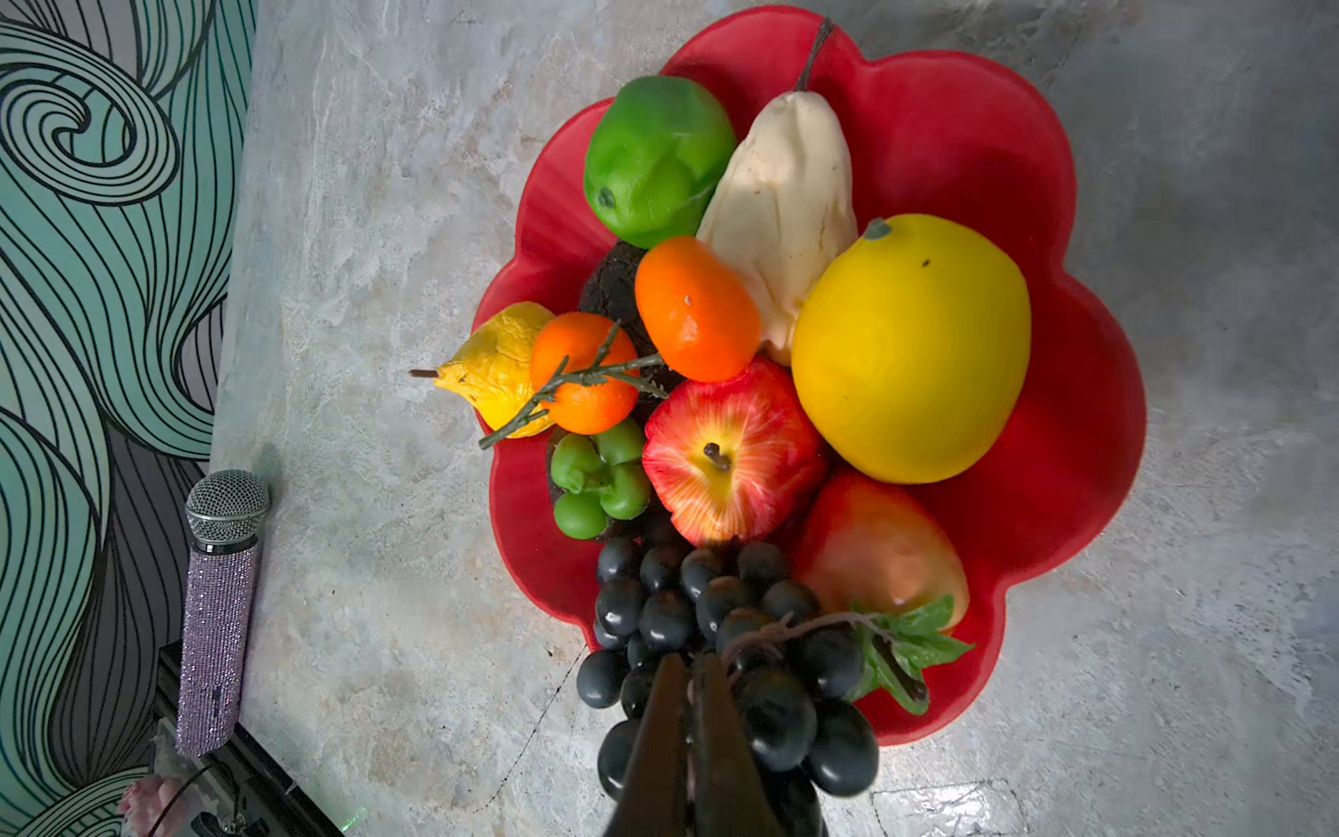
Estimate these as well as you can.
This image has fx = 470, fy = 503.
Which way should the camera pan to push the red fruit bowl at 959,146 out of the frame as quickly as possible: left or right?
left
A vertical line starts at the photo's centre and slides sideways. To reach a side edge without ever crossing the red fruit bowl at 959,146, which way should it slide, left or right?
left
